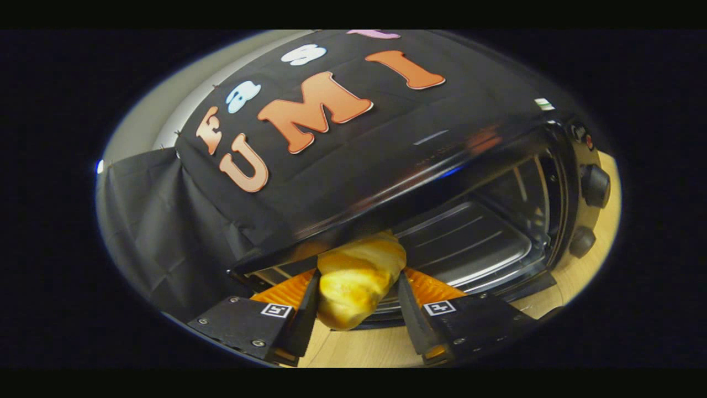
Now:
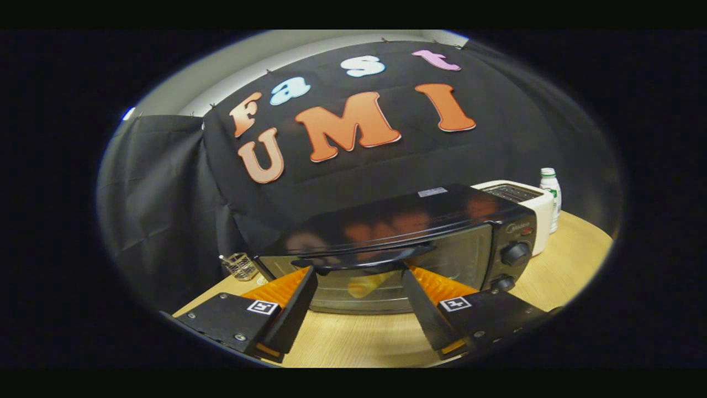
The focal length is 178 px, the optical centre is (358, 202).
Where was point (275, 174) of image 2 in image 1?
[263, 179]
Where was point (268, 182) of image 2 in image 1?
[260, 188]
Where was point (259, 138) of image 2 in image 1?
[233, 148]
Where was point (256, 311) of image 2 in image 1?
on the gripper
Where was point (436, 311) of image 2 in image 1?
on the gripper
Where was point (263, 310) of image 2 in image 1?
on the gripper
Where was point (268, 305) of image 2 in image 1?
on the gripper
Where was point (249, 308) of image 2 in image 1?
on the gripper
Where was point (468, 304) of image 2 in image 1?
on the gripper
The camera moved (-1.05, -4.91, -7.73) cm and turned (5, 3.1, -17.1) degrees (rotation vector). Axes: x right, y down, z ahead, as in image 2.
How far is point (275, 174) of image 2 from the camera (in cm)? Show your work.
In image 1: (263, 179)
Lens distortion: too large to triangulate
Depth by eye ≈ 74.2 cm
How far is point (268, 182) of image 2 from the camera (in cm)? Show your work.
In image 1: (260, 188)
Lens distortion: too large to triangulate
Depth by eye ≈ 75.8 cm
